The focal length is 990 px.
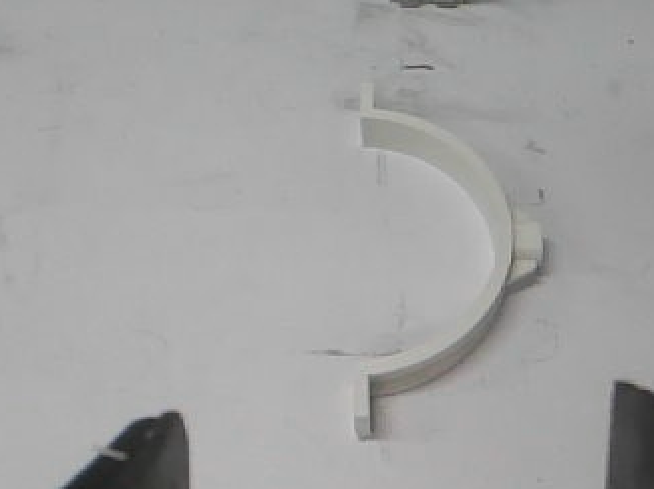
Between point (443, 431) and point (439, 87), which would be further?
point (439, 87)

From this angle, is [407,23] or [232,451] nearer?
[232,451]

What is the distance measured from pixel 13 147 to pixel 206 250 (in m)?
0.102

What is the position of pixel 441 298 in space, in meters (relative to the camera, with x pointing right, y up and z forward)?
(0.045, -0.021, 0.385)

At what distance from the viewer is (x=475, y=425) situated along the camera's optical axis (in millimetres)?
357

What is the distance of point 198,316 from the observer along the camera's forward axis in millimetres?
388

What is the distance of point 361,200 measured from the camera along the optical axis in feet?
1.351

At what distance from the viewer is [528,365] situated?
36.8 centimetres

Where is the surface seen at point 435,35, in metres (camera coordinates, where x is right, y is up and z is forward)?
(0.051, 0.097, 0.456)

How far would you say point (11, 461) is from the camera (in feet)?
1.188

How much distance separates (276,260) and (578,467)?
5.51 inches

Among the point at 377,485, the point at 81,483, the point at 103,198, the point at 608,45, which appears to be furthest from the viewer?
the point at 608,45

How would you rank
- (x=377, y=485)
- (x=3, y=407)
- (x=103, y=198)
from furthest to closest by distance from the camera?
(x=103, y=198)
(x=3, y=407)
(x=377, y=485)

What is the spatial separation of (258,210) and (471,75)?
117mm

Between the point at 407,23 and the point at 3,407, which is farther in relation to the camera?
the point at 407,23

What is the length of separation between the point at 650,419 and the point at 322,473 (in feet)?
0.847

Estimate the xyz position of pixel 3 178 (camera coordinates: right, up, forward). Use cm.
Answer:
(-13.6, 2.8, 42.8)

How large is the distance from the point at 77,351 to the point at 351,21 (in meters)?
0.197

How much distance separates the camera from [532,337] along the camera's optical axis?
0.374 metres

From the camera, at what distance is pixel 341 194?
1.357ft

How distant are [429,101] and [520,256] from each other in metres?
0.092

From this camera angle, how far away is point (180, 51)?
0.460 m

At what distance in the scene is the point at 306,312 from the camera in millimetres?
386
